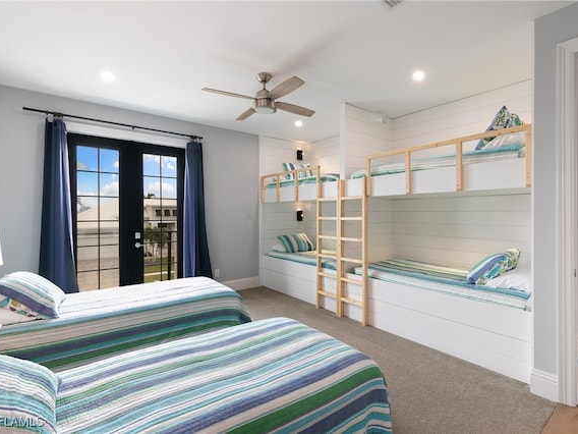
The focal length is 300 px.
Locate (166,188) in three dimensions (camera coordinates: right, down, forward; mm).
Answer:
(-1853, -426, 4592)

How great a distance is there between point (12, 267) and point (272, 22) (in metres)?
3.78

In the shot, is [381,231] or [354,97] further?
[381,231]

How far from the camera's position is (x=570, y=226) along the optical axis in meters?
1.93

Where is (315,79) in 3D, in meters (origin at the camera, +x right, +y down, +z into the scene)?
(0.30, -1.48, 3.21)

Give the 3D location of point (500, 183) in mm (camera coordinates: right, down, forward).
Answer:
(1751, -275, 2408)

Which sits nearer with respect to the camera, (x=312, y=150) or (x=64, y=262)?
(x=64, y=262)

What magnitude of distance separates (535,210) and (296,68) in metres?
2.37

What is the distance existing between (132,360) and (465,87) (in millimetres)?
3942

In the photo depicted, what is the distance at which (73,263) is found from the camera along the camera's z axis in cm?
365

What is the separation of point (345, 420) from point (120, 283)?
3.87m

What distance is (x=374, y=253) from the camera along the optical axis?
13.9ft

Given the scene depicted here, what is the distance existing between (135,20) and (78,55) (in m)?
0.90

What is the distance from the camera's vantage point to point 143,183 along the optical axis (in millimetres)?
4385

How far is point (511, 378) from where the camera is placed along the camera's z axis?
2.30m

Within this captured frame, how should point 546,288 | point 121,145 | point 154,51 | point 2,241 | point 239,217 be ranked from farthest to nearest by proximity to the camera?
point 239,217
point 121,145
point 2,241
point 154,51
point 546,288

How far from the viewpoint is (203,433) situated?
3.27ft

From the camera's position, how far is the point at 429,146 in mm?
2901

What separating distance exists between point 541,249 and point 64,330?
336 cm

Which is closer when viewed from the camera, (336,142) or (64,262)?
(64,262)

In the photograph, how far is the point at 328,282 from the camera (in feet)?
13.4

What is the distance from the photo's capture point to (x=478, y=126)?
3495mm

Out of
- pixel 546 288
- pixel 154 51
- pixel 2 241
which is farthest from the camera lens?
pixel 2 241
